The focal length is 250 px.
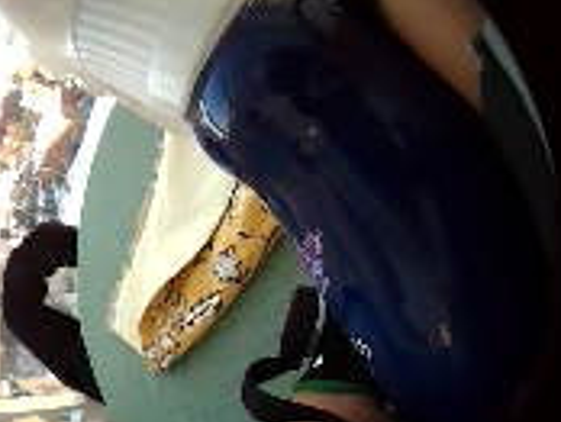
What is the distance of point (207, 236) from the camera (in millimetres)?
266

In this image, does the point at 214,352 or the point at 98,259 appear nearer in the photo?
the point at 214,352

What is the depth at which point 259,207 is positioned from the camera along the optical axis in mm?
249

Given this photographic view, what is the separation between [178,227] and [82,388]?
0.631 m

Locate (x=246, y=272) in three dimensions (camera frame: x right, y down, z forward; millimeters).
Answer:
(-30, 58, 240)

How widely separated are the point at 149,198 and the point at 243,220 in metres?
0.191

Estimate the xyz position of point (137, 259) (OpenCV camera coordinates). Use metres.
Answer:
(-0.200, 0.068, 0.317)

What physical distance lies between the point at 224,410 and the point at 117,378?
200mm

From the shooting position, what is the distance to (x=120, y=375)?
0.880 ft

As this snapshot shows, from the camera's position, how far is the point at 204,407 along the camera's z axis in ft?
0.719

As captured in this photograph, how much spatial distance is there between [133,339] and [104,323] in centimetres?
9.5

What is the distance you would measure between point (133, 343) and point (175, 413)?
0.383 ft

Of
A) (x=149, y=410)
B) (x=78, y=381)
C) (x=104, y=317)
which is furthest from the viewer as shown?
(x=78, y=381)

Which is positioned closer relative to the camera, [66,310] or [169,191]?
[169,191]

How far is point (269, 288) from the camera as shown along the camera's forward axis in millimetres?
245

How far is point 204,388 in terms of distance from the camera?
0.748 ft

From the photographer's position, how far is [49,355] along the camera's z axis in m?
0.406

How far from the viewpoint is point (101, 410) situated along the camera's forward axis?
102.4 centimetres

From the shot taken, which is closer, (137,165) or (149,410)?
(149,410)

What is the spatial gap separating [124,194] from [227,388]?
0.352 metres

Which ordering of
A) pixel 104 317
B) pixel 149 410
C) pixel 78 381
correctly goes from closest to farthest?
pixel 149 410
pixel 104 317
pixel 78 381

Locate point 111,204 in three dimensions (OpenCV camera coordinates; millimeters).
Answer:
(-300, -23, 391)

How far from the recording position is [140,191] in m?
0.365
